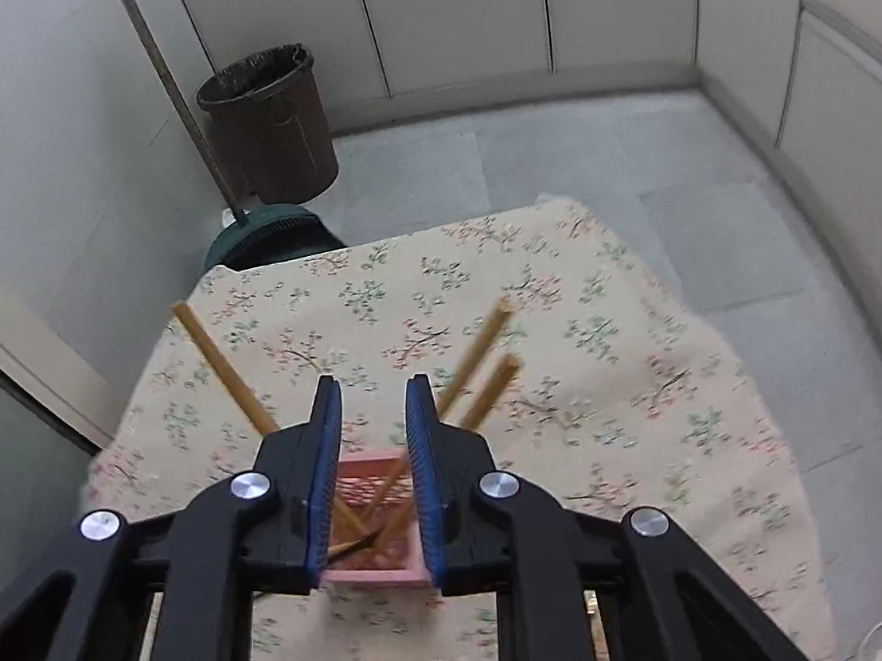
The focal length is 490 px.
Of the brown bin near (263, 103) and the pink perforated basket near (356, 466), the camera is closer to the pink perforated basket.
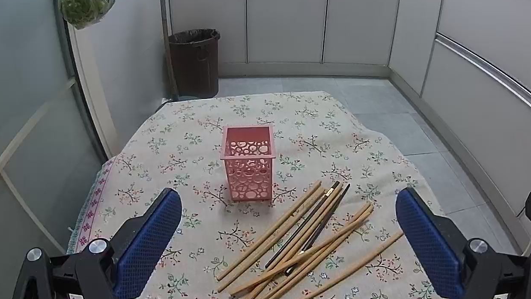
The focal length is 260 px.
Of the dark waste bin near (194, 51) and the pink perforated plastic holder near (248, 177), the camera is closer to the pink perforated plastic holder.
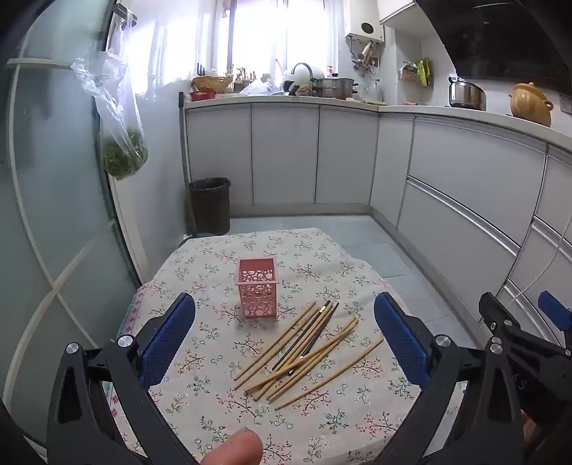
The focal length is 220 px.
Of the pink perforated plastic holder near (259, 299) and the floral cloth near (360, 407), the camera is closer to the floral cloth.
